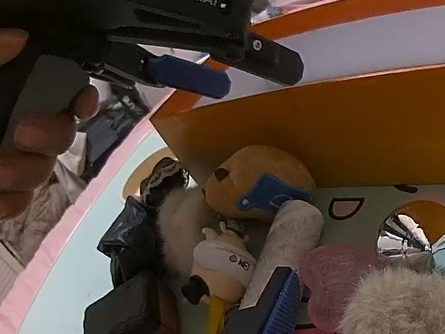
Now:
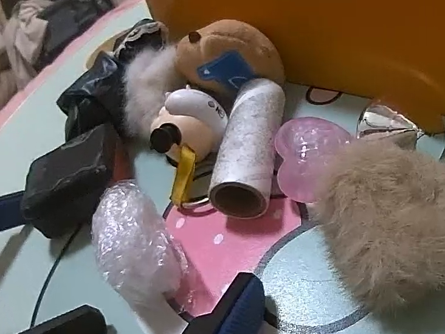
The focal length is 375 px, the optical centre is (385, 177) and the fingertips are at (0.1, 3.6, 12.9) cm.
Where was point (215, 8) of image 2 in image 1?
[231, 133]
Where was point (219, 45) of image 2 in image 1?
[251, 173]
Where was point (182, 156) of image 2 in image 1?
[212, 306]
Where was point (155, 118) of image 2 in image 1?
[187, 267]
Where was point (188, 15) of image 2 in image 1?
[206, 148]
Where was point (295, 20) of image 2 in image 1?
[312, 130]
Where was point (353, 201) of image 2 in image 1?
out of view
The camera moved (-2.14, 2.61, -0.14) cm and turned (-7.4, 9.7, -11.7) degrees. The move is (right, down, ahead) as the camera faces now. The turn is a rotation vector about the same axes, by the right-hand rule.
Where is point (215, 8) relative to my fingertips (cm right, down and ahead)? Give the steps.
Same point in image 1: (231, 133)
Lens distortion: too large to triangulate
Estimated depth ≈ 17.4 cm
Right of the camera ≈ -9.3 cm
Down from the camera ≈ -9.2 cm
Offset = (right, down, depth) − fingertips = (-9.3, -9.2, 17.4) − (0.1, 3.6, 12.9) = (-9.4, -12.8, 4.5) cm
Is that point where the fingertips would close? no
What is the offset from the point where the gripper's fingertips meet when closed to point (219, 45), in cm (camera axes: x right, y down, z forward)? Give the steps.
Same point in image 1: (251, 173)
Lens distortion: too large to triangulate
Estimated depth ≈ 14.8 cm
Right of the camera ≈ -7.4 cm
Down from the camera ≈ -5.9 cm
Offset = (right, down, depth) − fingertips = (-7.4, -5.9, 14.8) − (0.1, 3.6, 12.9) = (-7.5, -9.5, 1.9) cm
Is that point where the fingertips would close? no
